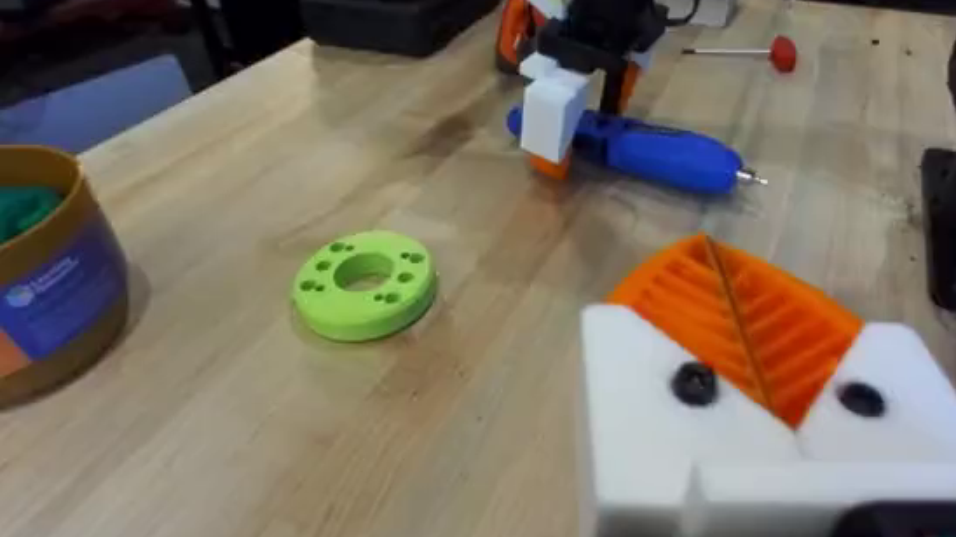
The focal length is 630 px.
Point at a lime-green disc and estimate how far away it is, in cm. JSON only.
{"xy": [361, 290], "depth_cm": 41.8}
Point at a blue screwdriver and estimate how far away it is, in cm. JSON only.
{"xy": [672, 157], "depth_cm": 48.5}
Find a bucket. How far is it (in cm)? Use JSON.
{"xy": [63, 269], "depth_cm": 33.7}
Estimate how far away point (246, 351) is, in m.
0.382
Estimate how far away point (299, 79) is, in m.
0.690
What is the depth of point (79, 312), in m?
0.352
